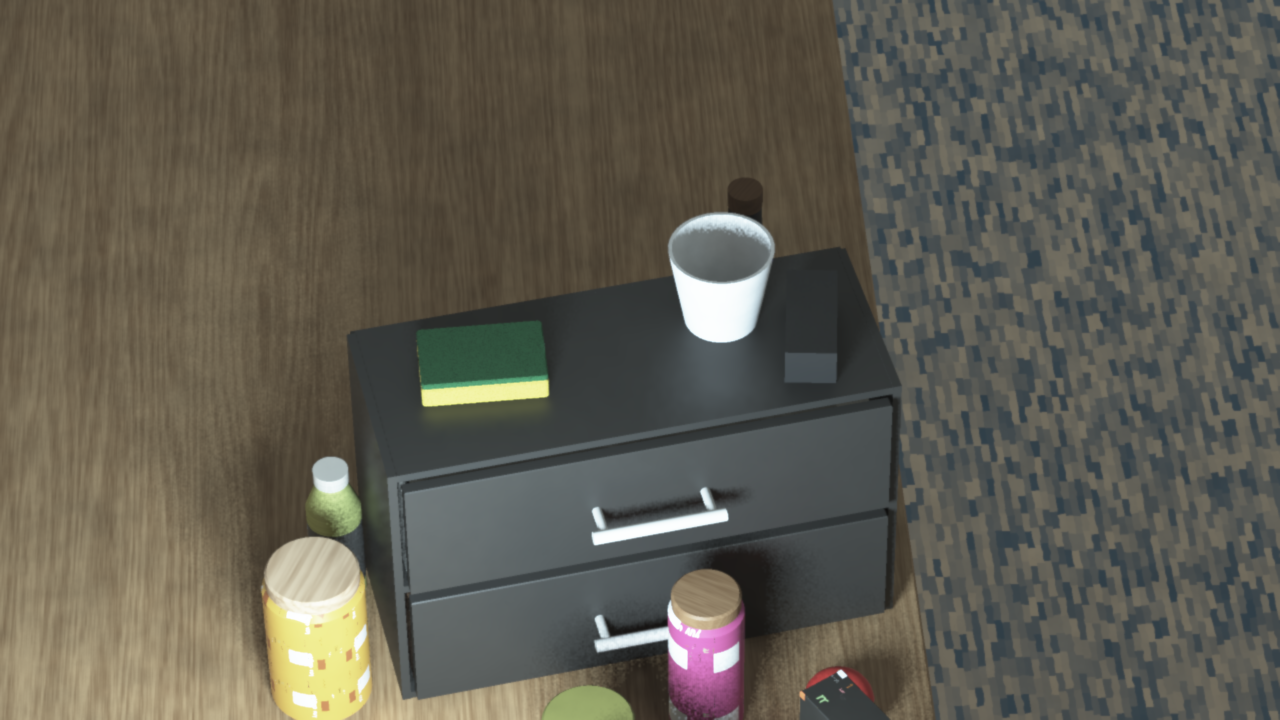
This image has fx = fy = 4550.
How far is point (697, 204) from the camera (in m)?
4.30
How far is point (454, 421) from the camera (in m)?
3.71
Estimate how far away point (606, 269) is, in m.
4.23
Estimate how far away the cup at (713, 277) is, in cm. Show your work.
True span ~ 10.6 cm
Edges: (699, 336), (730, 213)
Span in the image = sqrt((730 - 699)**2 + (336 - 213)**2) = 127 px
Depth = focal length * true span / span in the image = 4550 * 10.6 / 127 = 379.8 cm
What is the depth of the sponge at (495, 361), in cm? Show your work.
True span ~ 10.3 cm
Edges: (419, 368), (545, 358)
Span in the image = sqrt((545 - 419)**2 + (368 - 358)**2) = 126 px
Depth = focal length * true span / span in the image = 4550 * 10.3 / 126 = 371.9 cm
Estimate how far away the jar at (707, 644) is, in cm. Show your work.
True span ~ 6.2 cm
Edges: (668, 644), (743, 644)
Span in the image = 743 - 668 = 75 px
Depth = focal length * true span / span in the image = 4550 * 6.2 / 75 = 376.1 cm
